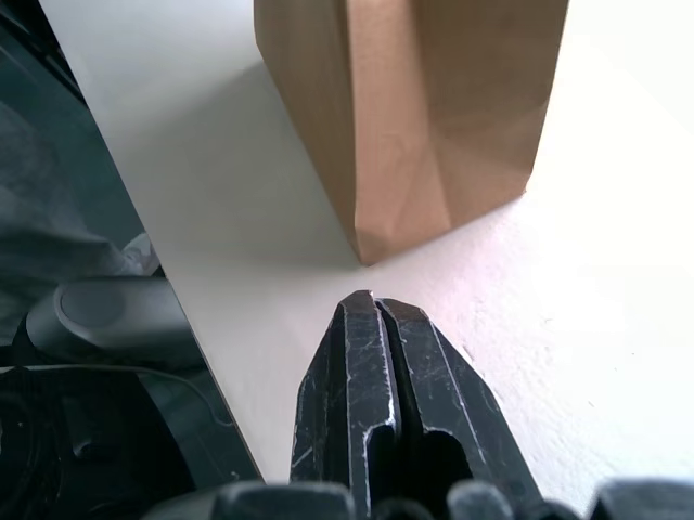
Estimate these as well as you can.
distance from camera to the surface at (470, 105)? A rough figure will do. 14 cm
So how far is the surface at (599, 408) from the surface at (432, 334)? A rough figure will do. 9 cm
How far into the scene is the surface at (529, 200), counting from the camera? A rough figure will do. 17 cm
quick q: the surface at (432, 334) under 3 cm from the cam? Write 1 for yes and 0 for no. 0
The surface at (535, 242) vs the surface at (395, 119): how much deeper into the scene is the first? A rough figure will do. 3 cm
What's the range from the camera to the surface at (599, 408)? A rough figure will do. 13 cm
